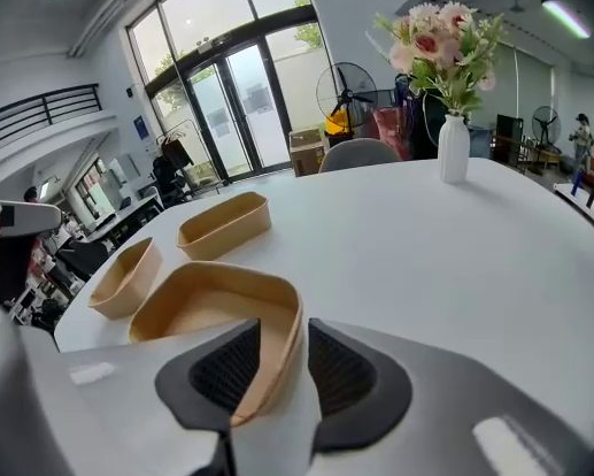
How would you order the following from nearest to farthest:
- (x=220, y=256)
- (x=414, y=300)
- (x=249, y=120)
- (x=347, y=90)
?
1. (x=414, y=300)
2. (x=220, y=256)
3. (x=347, y=90)
4. (x=249, y=120)

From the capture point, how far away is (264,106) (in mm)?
2595

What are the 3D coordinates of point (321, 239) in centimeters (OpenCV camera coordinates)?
(3.5, 0.3, 24.9)

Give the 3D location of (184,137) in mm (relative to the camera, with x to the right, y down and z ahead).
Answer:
(-2305, -2093, 2851)

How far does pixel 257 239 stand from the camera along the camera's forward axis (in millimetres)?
283

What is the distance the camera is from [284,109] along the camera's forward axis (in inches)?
102.71

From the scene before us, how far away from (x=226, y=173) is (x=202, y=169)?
60.4 centimetres

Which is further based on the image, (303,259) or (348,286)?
(303,259)

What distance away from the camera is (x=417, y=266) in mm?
175

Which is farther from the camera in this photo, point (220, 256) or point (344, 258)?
point (220, 256)

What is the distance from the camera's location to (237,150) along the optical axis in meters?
3.112

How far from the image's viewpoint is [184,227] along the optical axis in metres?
0.297

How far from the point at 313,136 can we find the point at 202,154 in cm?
235.9

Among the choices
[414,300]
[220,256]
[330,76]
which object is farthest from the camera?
[330,76]

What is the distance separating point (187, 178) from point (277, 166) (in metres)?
2.167

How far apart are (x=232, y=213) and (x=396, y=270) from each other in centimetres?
30.9

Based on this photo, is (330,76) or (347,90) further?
(330,76)

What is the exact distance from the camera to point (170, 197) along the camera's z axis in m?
2.741

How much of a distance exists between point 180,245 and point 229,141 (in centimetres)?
353.8

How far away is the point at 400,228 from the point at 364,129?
2582 millimetres

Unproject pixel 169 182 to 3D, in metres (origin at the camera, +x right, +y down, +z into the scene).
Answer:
(-2.493, -1.096, 2.804)

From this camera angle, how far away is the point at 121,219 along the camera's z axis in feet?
3.063

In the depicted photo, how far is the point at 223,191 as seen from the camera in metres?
3.226
